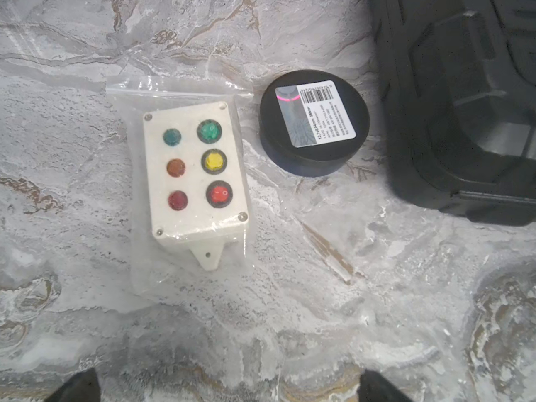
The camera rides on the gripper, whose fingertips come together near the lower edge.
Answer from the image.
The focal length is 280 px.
lateral move to align with the black round puck located at 313,121 = 0.064 meters to the right.
lateral move to align with the bag located at 195,169 = 0.020 meters to the left.
end effector to the bag located at 195,169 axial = 0.108 meters.
fingers-to-bag located at 195,169 vertical offset, gripper frame = 0.042 meters up.
